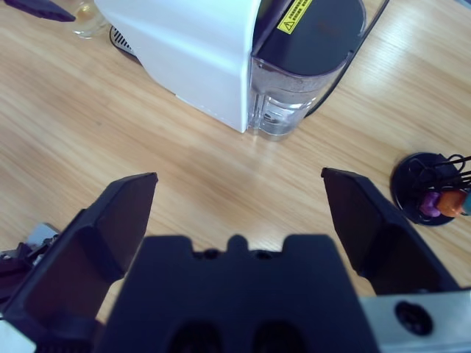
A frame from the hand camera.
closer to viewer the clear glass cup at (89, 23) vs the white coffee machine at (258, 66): The white coffee machine
